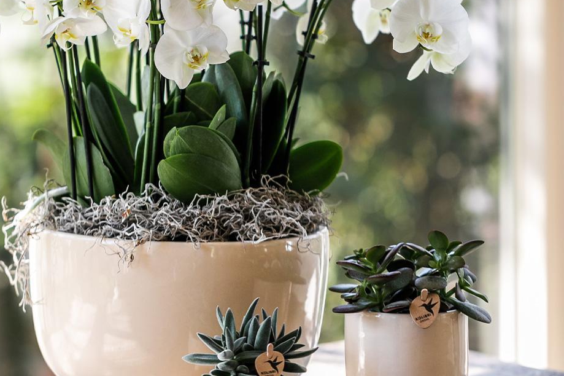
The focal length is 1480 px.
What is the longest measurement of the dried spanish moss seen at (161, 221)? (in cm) I make the dried spanish moss seen at (161, 221) about 30.4 centimeters.
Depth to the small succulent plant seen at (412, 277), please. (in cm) Estimated at 134.1 centimeters.
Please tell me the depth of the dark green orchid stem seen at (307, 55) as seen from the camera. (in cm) I'd say 144.7 centimeters.
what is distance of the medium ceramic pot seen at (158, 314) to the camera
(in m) Around 1.374 meters.
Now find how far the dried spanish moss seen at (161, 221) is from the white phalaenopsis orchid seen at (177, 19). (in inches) I get 8.0 inches.
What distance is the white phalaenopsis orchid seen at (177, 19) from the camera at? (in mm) Estimated at 1281 millimeters.
